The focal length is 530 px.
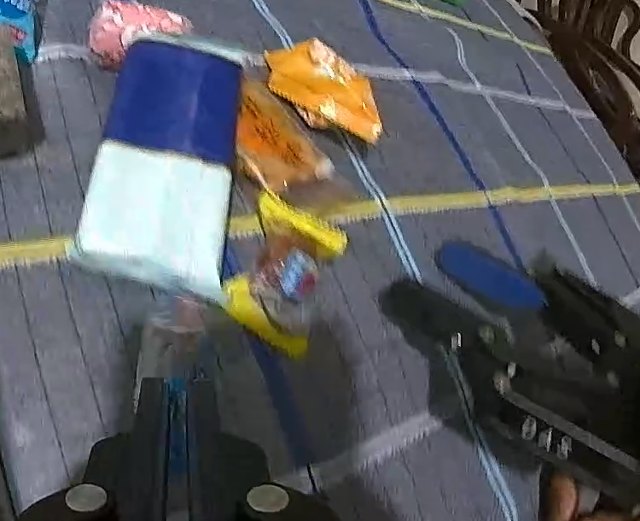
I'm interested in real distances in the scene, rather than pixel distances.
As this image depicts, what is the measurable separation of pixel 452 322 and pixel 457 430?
65 mm

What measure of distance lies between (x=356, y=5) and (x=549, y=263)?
24.9 centimetres

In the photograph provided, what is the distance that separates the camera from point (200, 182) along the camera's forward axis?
19.5 centimetres

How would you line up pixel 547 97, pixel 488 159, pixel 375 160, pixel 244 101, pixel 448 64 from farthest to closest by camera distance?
1. pixel 547 97
2. pixel 448 64
3. pixel 488 159
4. pixel 375 160
5. pixel 244 101

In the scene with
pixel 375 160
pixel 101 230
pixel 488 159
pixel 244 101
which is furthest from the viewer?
pixel 488 159

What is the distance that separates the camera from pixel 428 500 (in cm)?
21.2

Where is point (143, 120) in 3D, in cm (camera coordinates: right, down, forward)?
(-6.8, -5.6, 19.3)

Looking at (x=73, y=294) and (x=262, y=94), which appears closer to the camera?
(x=73, y=294)

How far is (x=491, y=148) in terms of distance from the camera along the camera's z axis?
38.7cm

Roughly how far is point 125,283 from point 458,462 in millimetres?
171

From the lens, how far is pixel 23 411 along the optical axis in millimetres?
144

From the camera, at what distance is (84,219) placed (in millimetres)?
171

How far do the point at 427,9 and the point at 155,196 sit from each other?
408mm

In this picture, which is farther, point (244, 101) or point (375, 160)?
point (375, 160)

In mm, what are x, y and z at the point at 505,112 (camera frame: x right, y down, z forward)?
(174, -129, 443)

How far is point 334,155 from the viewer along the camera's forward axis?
0.282 m

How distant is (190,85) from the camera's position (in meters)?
0.209

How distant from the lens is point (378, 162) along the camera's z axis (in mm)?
300

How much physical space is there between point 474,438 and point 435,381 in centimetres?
3.7

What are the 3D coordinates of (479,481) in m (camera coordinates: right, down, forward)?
(0.083, 0.104, 0.232)

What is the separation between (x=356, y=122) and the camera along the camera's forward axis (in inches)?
10.43

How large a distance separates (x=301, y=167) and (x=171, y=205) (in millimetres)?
74

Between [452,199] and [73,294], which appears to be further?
[452,199]
